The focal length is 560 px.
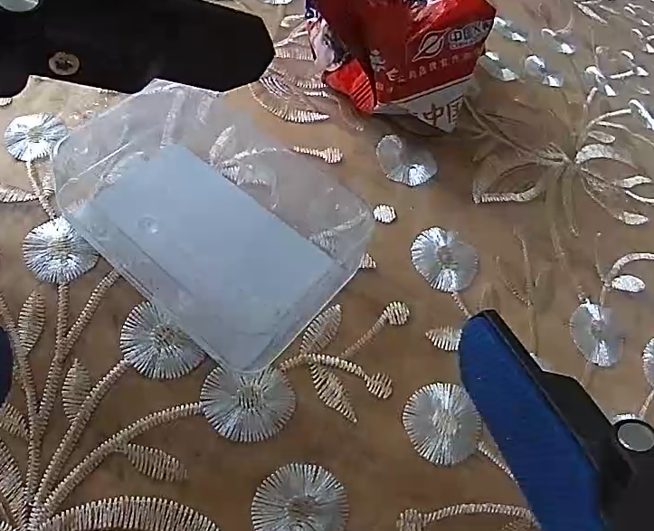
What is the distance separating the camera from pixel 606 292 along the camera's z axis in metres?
0.192

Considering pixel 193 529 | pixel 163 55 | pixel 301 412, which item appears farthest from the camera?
pixel 301 412

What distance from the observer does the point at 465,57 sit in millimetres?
189

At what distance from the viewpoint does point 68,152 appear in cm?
17.7

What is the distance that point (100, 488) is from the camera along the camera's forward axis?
0.124m

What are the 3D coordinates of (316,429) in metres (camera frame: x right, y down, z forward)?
(-0.002, 0.044, 0.145)

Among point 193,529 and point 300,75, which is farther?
point 300,75

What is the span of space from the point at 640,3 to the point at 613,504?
458 mm

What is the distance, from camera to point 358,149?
20.7 cm

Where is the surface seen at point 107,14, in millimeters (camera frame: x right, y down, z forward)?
(-34, -39, 76)

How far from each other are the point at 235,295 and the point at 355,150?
0.078 meters

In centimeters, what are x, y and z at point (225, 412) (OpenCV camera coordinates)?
(-2.5, 3.9, 14.2)

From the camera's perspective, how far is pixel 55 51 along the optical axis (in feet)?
0.237

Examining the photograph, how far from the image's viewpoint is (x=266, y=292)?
16.4cm

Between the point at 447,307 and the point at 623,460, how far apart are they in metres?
0.105

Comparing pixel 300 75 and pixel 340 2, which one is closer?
pixel 340 2

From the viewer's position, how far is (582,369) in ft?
0.564

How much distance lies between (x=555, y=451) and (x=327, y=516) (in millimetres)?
70

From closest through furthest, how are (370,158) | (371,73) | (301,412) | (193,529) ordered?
(193,529) → (301,412) → (371,73) → (370,158)

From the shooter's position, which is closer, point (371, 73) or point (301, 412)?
point (301, 412)

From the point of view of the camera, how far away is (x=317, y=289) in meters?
0.169

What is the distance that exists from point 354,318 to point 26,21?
124mm
